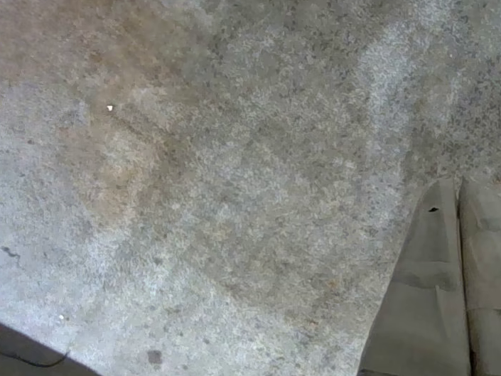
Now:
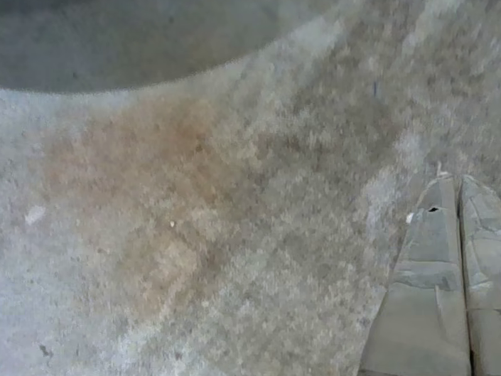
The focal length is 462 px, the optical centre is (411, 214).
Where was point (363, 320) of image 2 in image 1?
[369, 229]
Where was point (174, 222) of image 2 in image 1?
[112, 105]
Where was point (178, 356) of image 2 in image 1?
[158, 261]
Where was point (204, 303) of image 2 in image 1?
[174, 206]
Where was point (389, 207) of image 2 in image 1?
[399, 85]
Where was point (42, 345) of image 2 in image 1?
[4, 246]
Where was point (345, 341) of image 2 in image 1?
[348, 251]
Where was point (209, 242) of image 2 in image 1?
[164, 132]
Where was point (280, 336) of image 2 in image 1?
[270, 244]
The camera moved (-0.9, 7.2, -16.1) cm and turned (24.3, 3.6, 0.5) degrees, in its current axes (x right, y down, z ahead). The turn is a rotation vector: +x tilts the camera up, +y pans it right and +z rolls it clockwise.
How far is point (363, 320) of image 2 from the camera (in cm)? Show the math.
Match in image 1: (369, 229)
Lens distortion: small
With the camera's turn undone = (369, 229) rotated by (-24.3, -3.6, -0.5) degrees = (334, 443)
Parallax in y = 443 - 320 = 123 px
Pixels from centre = 443 - 214 = 229 px
Depth = (focal length · move down - pixels from centre · move ahead) / parallax = (462 · 7.2 - 229 · (-16.1)) / 123 = (3326.4 - (-3686.9)) / 123 = 7013.3 / 123 = 57.0 cm
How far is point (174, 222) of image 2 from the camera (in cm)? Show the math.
Match in image 1: (112, 105)
Lens distortion: small
With the camera's turn undone = (112, 105) rotated by (-24.3, -3.6, -0.5) degrees = (71, 307)
Parallax in x = 71 - 174 = -103 px
Pixels from centre = 71 - 411 = -340 px
Depth = (focal length · move right - pixels from centre · move ahead) / parallax = (462 · (-0.9) - (-340) · (-16.1)) / (-103) = (-415.8 - 5474) / (-103) = -5889.8 / (-103) = 57.2 cm
